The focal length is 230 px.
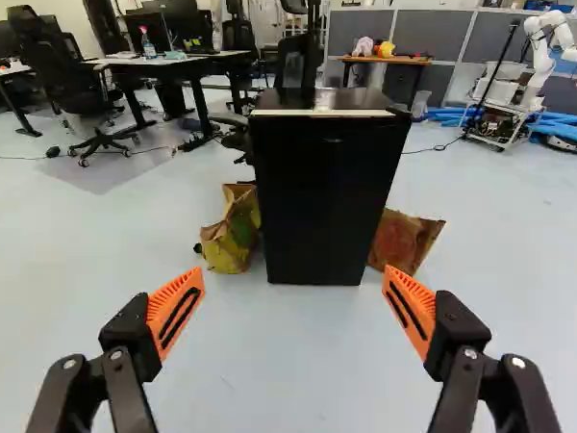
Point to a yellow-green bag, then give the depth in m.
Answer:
(230, 234), 1.138 m

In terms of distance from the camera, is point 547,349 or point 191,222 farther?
point 191,222

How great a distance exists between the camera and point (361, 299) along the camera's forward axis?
3.438 feet

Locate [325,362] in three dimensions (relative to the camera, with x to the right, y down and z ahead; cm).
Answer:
(14.1, 55.6, 84.9)

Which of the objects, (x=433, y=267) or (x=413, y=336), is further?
(x=433, y=267)

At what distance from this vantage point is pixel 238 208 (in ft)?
4.03

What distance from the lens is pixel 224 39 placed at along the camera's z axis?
247.7cm

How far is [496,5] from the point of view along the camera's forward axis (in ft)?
7.69

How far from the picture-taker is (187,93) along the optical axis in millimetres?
4134

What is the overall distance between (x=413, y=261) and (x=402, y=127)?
2.343 ft

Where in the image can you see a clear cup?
(325, 99)

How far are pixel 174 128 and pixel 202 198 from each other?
5.855 ft

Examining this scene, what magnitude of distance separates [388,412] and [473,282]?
2.575 feet

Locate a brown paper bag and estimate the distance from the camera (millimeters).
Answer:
[403,240], 1089 millimeters

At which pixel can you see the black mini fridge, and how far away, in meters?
(325, 197), 0.796 meters

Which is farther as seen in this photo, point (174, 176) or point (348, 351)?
point (174, 176)

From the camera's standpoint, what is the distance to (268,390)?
0.78 m

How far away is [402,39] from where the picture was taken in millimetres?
2706

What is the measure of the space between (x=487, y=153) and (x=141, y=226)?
314.1 centimetres

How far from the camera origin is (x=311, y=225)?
2.886ft

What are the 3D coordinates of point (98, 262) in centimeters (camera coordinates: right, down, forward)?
(-104.0, 25.2, 124.7)
